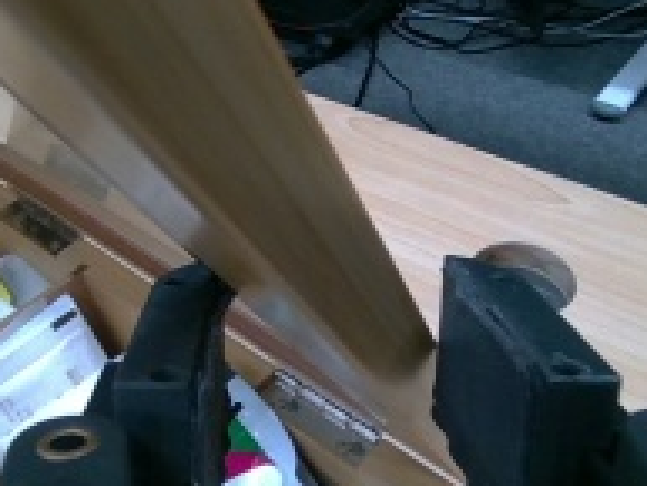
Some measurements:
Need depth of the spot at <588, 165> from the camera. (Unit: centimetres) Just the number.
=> 151.1
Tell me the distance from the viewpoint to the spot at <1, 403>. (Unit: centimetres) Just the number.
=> 23.1
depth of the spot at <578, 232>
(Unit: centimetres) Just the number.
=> 38.1
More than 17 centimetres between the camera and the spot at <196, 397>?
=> No
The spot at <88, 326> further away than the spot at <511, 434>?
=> Yes
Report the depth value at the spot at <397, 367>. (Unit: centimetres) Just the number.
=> 10.3
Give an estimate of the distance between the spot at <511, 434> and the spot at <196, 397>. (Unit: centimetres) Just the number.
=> 3.3
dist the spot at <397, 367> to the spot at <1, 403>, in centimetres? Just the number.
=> 17.6
